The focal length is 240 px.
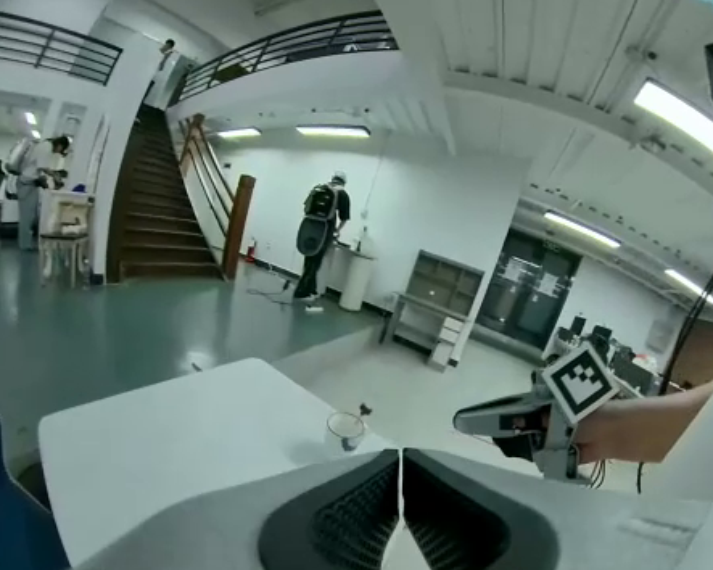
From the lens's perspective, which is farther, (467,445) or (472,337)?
(472,337)

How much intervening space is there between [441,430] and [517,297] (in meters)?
3.816

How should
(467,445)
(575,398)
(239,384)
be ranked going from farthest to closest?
(467,445) → (239,384) → (575,398)

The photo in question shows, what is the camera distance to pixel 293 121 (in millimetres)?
4012

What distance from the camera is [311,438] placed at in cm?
50.5

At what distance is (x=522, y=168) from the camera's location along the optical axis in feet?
8.640

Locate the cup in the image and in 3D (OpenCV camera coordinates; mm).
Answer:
[345,430], at (-33, 296, 444)

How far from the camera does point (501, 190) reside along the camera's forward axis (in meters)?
2.768

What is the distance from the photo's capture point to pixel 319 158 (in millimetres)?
4026

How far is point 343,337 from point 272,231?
9.827 ft

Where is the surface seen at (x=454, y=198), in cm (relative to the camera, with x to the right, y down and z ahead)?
(125.1, -118.4, 303.3)

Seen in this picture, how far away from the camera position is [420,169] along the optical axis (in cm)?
323.6

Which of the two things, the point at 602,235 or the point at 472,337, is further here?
the point at 472,337

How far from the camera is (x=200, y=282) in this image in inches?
105.98

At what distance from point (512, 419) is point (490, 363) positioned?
3.810m

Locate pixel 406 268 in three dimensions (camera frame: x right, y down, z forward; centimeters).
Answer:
(67.3, -24.3, 330.0)

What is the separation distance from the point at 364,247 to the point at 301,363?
2191 millimetres

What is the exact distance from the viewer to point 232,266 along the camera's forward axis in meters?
3.124
